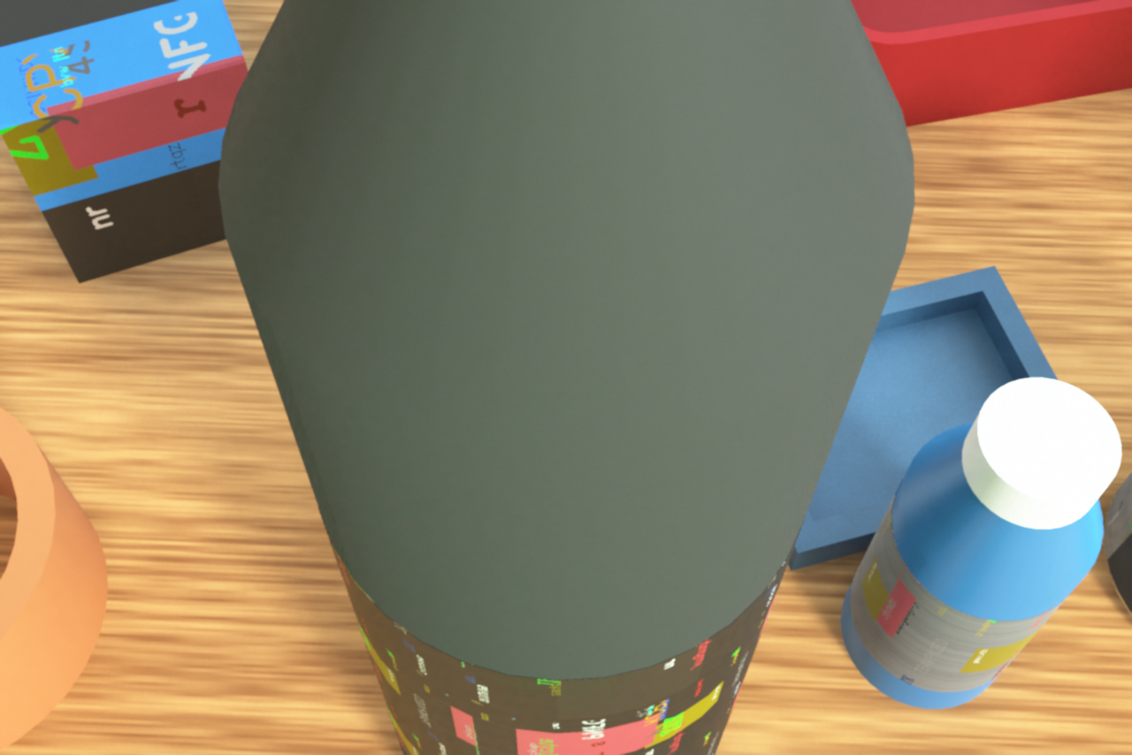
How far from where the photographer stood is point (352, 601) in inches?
9.71

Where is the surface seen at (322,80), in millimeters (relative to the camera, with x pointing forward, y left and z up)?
(141, 25, 31)

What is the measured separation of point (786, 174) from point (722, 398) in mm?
26

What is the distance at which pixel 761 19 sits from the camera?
0.132 meters

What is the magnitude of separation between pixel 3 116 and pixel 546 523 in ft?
0.916

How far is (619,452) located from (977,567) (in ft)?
0.583

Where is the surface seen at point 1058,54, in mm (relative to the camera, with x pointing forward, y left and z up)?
(464, -169, 111)

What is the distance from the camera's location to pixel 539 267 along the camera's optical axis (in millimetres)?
138

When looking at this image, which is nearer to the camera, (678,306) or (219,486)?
(678,306)

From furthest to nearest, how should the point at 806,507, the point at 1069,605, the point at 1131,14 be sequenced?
the point at 1131,14
the point at 1069,605
the point at 806,507

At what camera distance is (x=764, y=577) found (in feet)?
0.708

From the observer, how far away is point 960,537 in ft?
0.987

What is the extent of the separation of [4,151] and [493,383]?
1.260 feet

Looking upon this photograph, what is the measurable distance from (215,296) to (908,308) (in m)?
0.223

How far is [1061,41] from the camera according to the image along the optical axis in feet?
1.505

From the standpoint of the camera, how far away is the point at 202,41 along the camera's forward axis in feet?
1.292

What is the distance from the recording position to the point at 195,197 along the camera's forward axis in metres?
0.429

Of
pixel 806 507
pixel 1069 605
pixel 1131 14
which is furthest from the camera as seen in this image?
pixel 1131 14

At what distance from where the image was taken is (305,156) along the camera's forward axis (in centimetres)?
14.6

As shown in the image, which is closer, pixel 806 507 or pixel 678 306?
pixel 678 306

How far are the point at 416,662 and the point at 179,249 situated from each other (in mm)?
254

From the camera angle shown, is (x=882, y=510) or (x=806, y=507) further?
(x=882, y=510)

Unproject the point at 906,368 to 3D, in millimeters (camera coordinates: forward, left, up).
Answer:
(425, -107, 3)
